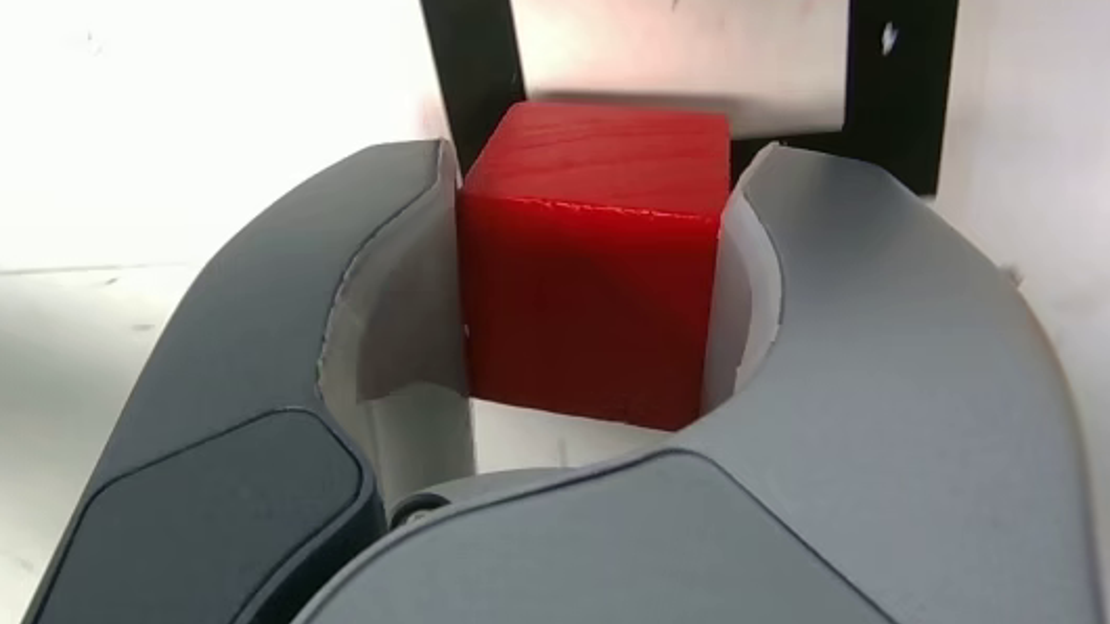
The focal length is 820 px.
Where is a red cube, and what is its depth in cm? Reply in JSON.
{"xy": [591, 262], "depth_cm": 12.0}
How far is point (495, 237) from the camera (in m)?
0.123
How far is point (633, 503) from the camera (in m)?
0.060
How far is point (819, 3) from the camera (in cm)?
14.9
